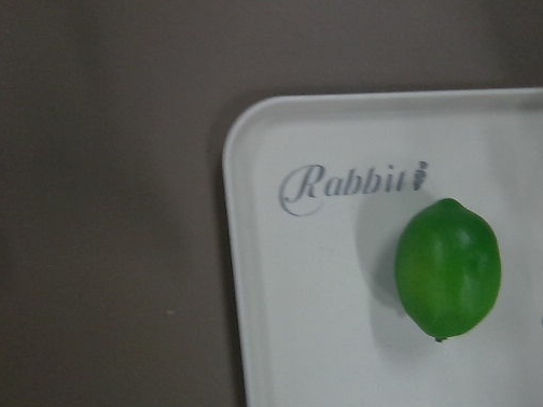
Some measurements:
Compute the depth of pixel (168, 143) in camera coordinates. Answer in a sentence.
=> The depth is 283 mm.
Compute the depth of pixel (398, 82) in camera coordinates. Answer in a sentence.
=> The depth is 296 mm.
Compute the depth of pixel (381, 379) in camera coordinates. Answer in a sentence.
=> The depth is 301 mm.
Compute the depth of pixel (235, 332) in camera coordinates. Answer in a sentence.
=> The depth is 292 mm.
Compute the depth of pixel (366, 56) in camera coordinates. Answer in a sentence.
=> The depth is 293 mm.
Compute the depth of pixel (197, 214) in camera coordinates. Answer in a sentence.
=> The depth is 287 mm.
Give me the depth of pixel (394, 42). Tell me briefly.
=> Somewhere near 294 mm.
